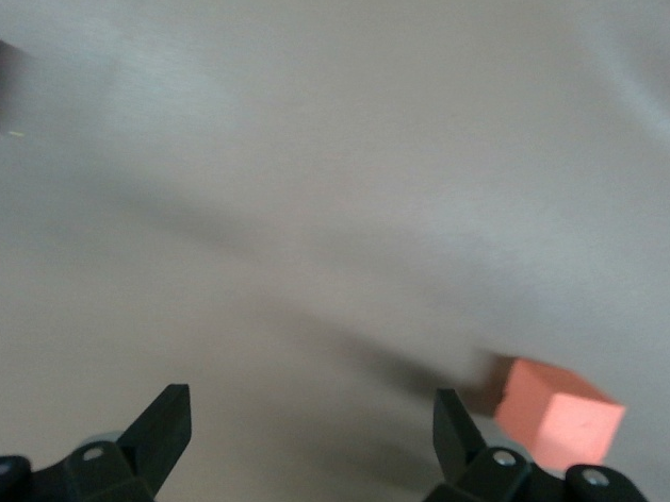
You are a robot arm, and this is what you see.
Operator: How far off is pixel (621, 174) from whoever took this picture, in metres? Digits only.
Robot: 0.333
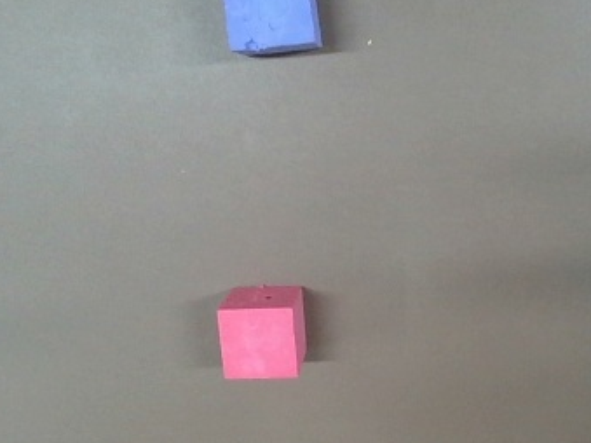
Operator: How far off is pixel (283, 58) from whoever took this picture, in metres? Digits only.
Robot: 0.550
